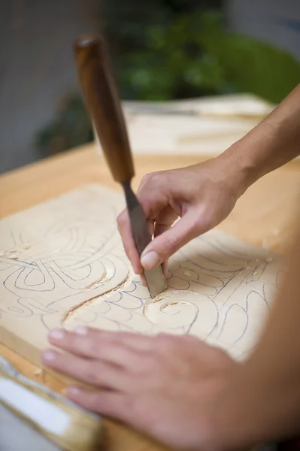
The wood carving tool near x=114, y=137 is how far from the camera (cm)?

60.1cm

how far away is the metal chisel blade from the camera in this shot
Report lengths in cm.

65.4cm

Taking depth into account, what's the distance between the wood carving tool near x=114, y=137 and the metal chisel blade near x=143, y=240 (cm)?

11.0cm

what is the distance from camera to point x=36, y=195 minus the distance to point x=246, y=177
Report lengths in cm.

23.2cm

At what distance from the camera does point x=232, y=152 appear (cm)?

71.3cm

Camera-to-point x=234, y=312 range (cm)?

63.9cm

